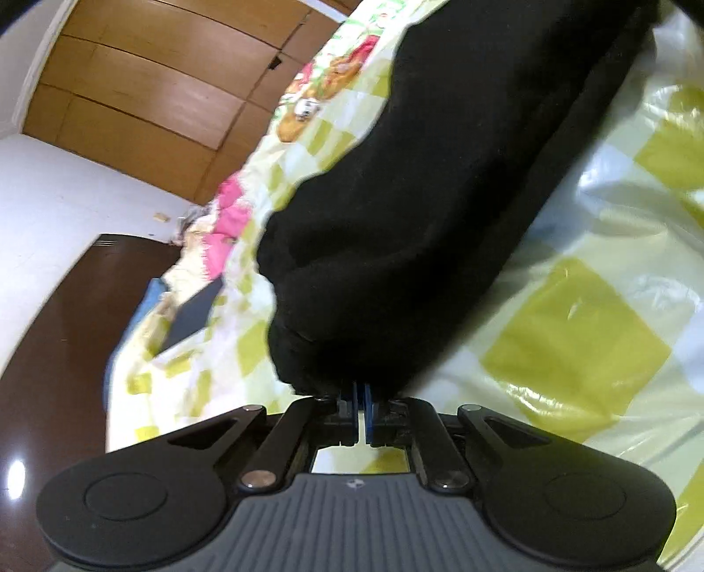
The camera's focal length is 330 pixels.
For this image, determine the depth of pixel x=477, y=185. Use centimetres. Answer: Around 12.1 centimetres.
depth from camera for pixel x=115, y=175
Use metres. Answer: 1.783 metres.
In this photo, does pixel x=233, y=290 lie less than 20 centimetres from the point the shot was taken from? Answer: no
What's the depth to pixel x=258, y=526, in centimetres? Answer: Roughly 4.5 centimetres from the viewpoint.
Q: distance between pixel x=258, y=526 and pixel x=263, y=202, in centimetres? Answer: approx 60.5 centimetres
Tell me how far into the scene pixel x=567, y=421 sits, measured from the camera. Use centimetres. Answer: Pixel x=567, y=421 sits about 8.9 centimetres away.
